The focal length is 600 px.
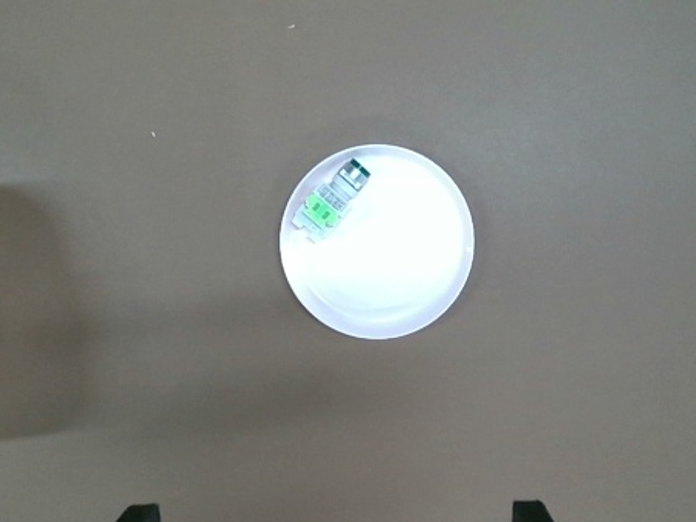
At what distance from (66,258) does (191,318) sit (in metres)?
0.14

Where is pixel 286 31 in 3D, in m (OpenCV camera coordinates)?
(-0.057, -0.215, 0.574)

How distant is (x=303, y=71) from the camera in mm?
576

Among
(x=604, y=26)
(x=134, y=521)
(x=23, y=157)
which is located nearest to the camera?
(x=134, y=521)

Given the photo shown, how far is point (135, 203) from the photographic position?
59.8 centimetres

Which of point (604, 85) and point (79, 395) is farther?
point (79, 395)

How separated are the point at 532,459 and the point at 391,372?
0.563ft

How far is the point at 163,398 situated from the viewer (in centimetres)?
61.1

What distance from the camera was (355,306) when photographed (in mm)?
586

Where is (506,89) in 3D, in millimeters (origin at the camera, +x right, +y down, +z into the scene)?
(150, -161, 564)

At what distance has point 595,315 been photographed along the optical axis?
573 millimetres

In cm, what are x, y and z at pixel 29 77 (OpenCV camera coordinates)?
(-30.5, -17.6, 59.5)

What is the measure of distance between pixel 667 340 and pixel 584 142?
21.3 cm

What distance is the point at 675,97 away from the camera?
0.55 meters

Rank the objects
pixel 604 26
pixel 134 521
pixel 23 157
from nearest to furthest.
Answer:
pixel 134 521 → pixel 604 26 → pixel 23 157

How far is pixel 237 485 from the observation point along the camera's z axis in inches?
24.11

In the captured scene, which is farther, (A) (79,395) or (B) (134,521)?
(A) (79,395)

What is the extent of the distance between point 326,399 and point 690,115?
0.45 meters

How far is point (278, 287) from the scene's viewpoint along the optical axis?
59.4cm

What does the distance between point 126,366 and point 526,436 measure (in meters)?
0.41

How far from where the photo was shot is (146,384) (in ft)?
2.00

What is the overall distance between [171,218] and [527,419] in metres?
0.41

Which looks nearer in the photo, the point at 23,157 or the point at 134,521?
the point at 134,521
